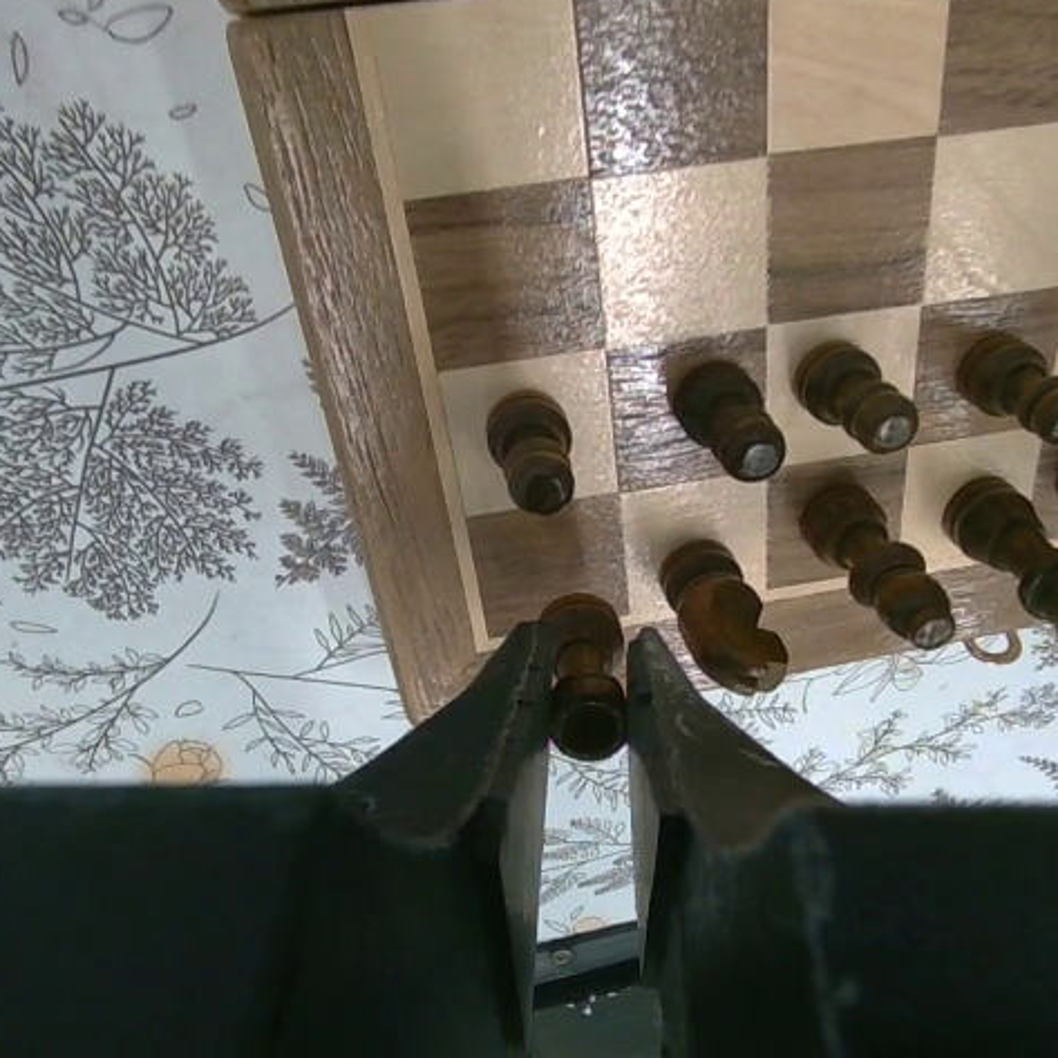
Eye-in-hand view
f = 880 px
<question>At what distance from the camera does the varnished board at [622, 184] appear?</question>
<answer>Maybe 14.5 centimeters.</answer>
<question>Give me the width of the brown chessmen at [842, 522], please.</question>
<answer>Approximately 1.3 centimeters.</answer>
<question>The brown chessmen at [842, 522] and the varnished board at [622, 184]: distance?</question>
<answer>About 7.8 centimeters, straight-line.</answer>
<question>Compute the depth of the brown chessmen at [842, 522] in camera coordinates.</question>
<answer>The brown chessmen at [842, 522] sits about 17.6 centimeters away.</answer>
